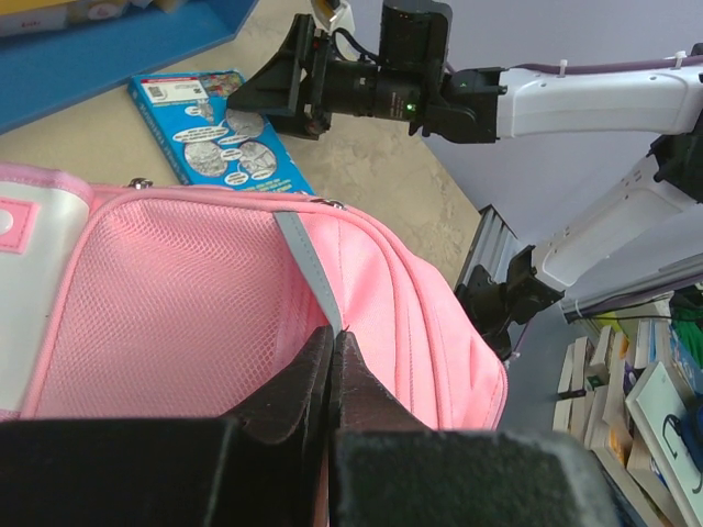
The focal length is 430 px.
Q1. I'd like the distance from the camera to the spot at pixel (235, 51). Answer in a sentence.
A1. The camera is separated from the spot at pixel (235, 51) by 57.6 centimeters.

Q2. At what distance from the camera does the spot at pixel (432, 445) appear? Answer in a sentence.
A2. The z-distance from the camera to the spot at pixel (432, 445) is 3.6 centimeters.

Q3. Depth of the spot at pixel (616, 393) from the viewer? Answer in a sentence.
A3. Seen from the camera, the spot at pixel (616, 393) lies at a depth of 67.9 centimeters.

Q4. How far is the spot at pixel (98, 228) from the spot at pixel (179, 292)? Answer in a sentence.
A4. The direct distance between the spot at pixel (98, 228) and the spot at pixel (179, 292) works out to 4.1 centimeters.

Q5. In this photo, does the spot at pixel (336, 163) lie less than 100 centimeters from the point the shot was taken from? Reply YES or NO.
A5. YES

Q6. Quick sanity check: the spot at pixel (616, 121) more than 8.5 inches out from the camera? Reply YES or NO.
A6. YES

